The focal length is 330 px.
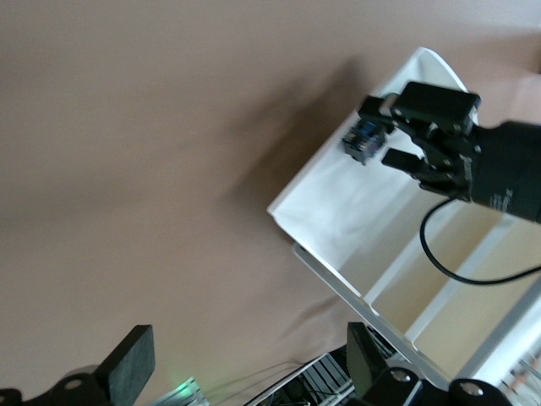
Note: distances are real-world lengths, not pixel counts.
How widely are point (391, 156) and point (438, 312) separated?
197 mm

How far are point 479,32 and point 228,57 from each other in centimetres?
46.1

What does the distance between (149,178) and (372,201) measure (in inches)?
11.77

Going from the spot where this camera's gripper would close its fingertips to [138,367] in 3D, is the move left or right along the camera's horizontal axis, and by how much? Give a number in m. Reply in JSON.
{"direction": "left", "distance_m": 0.045}

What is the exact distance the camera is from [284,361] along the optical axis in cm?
73.6

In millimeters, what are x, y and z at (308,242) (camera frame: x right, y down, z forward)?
(47, 47, 431)

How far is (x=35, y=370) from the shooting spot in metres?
0.387

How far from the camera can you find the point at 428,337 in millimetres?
389

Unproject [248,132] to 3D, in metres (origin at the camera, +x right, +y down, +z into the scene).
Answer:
(-0.029, -0.088, 0.389)

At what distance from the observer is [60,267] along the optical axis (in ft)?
1.120

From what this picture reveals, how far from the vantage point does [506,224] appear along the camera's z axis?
0.391 m

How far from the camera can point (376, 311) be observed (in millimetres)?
428

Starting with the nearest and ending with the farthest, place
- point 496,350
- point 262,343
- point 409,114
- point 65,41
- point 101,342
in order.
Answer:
point 65,41, point 409,114, point 496,350, point 101,342, point 262,343

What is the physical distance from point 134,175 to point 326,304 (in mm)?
516

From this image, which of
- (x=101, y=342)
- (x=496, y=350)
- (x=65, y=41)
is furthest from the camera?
(x=101, y=342)

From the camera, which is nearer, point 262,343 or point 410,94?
point 410,94

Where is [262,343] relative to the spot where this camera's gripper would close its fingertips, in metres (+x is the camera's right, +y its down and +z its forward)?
(-0.011, 0.208, 0.480)

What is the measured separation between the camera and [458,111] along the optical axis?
0.904ft

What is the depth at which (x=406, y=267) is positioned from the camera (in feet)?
1.430

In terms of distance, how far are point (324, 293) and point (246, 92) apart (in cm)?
46.3

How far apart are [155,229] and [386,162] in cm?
28.6

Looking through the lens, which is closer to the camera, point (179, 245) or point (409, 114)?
point (409, 114)

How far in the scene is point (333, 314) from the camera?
75.4 cm

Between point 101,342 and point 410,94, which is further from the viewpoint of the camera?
point 101,342

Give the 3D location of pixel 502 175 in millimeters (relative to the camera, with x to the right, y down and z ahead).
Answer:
(199, -27, 282)

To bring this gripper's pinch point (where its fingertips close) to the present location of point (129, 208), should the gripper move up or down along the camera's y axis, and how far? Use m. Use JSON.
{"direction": "up", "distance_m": 0.060}

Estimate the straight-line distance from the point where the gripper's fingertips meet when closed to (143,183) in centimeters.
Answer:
23.9
